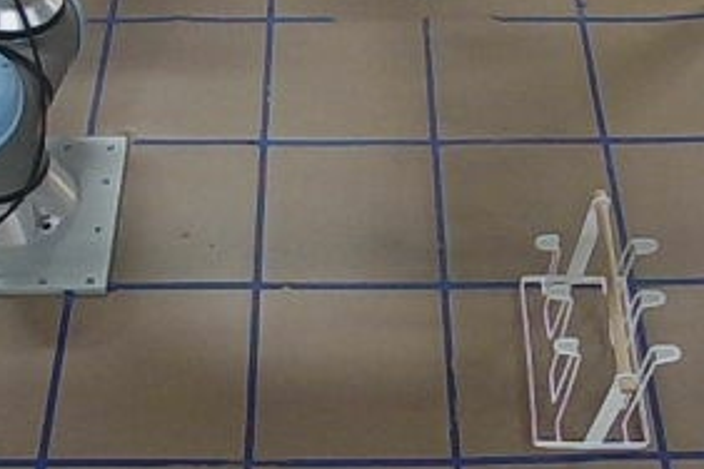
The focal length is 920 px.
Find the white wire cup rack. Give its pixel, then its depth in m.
(590, 367), 1.113 m
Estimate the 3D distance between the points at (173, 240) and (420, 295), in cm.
33.5
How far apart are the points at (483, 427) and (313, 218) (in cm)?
36.8
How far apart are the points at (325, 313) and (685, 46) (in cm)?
71.1
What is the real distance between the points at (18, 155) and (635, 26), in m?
0.922
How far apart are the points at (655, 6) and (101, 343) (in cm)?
98.3
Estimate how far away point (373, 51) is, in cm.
138.9
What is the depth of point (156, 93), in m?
1.342
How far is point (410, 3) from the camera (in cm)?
143.8
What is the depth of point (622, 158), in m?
1.276
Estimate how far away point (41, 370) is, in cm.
112.2
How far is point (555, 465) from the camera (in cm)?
105.6
